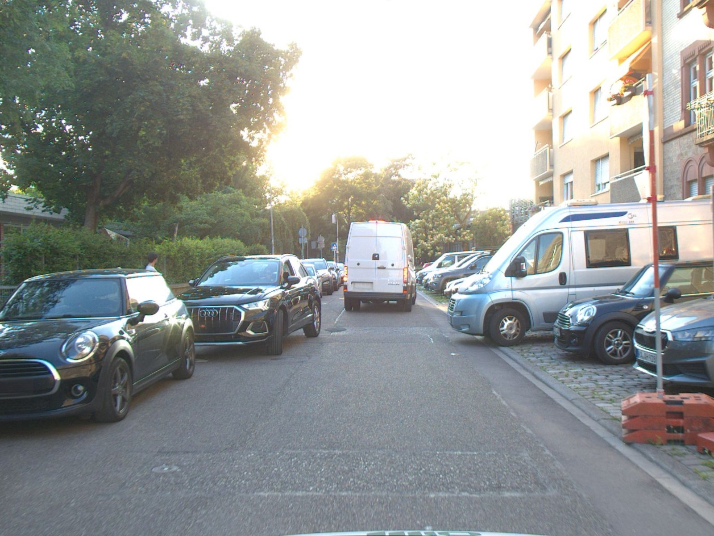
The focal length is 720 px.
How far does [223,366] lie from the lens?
10.4 m

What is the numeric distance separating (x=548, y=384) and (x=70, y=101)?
15563mm

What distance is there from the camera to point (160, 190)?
79.1ft

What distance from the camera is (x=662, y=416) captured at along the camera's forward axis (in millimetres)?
5966

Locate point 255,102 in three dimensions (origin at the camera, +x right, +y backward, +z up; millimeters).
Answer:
(-3284, -23606, 5133)

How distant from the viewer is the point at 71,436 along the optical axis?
6404 millimetres

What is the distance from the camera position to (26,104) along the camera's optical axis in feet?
41.3

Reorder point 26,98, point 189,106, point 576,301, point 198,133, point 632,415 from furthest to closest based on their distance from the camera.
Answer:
point 198,133 → point 189,106 → point 26,98 → point 576,301 → point 632,415

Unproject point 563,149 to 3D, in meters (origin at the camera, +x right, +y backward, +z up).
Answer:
(9.99, -34.46, 5.46)

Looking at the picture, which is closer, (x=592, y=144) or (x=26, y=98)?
(x=26, y=98)

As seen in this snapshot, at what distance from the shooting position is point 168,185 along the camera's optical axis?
24.0 meters

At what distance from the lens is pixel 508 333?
1294 cm

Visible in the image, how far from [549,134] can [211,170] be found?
848 inches

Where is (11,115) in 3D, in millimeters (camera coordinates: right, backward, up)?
(-5686, -12101, 2387)

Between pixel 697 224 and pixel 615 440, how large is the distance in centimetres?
821

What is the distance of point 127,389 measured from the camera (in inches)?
285

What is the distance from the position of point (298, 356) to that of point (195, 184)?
52.6 ft

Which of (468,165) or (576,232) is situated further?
(468,165)

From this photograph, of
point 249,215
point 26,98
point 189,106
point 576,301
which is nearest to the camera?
point 576,301

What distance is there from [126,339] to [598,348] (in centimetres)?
672

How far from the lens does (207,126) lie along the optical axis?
21.2 metres

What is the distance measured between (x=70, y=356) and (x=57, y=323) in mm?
630

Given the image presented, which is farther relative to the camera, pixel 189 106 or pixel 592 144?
pixel 592 144
